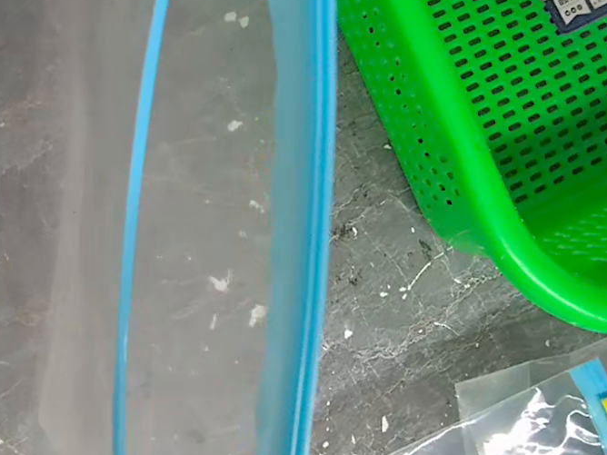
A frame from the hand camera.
please estimate depth for the spot at pixel (342, 187) Answer: 33.0 cm
how far apart the spot at pixel (573, 155) and the spot at pixel (398, 42) Answer: 16.2 cm
Between the spot at pixel (605, 53) and the spot at pixel (419, 41), which is further from where the shot was taken? Answer: The spot at pixel (605, 53)
Looking at this photo, what's the depth of the spot at pixel (573, 155)? Answer: 37.0 cm
what depth is the spot at pixel (64, 262) at Answer: 27.4 cm
distance from camera to the spot at pixel (398, 42)? Answer: 24.5 cm
